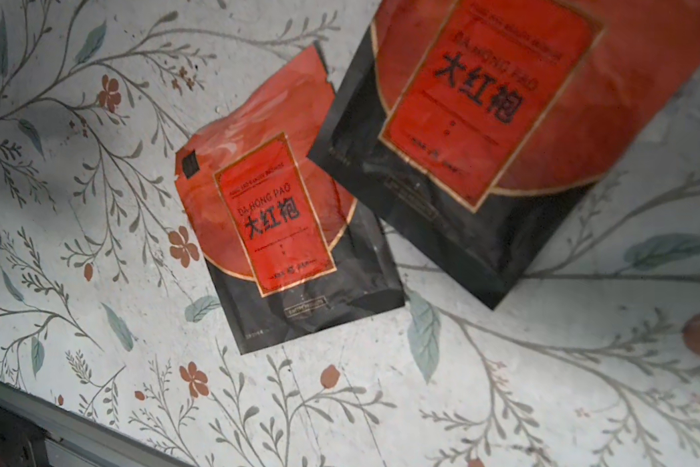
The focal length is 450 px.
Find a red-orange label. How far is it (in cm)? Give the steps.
Location: (509, 47)
Opposite edges: (429, 49), (540, 120)
Span in pixels = √((540 − 429)² + (120 − 49)²) = 132 px
Physical span ≈ 3.6 cm
Depth = focal length × physical span / span in pixels = 450 × 3.6 / 132 = 12.3 cm
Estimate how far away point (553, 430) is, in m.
0.142
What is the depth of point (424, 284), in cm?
15.2
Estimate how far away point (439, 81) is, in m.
0.131
